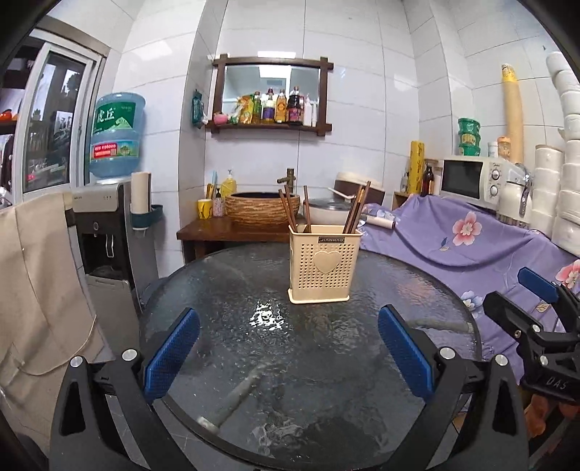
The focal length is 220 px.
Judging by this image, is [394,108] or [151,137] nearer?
[151,137]

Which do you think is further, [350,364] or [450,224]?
[450,224]

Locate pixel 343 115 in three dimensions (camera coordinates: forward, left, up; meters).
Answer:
(1.245, -0.351, 0.836)

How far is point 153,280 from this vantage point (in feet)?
3.279

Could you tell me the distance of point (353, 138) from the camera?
1.296m

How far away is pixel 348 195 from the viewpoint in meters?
1.175

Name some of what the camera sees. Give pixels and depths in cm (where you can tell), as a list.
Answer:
- round dark glass table (308,362)
- beige perforated utensil holder (324,263): 43.6 cm

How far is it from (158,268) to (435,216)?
1.480m

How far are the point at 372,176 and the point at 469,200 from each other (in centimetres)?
70.0

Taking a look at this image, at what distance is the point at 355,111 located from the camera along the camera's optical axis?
4.062ft

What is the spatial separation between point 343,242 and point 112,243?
0.892 m

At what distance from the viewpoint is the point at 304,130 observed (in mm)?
1253

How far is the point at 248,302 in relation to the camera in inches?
18.09

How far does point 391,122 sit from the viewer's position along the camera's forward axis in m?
1.268

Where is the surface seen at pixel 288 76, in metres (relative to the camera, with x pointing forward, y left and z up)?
(1.142, 0.005, 1.081)

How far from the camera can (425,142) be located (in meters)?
1.242

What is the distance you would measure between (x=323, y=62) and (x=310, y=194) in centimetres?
91.8
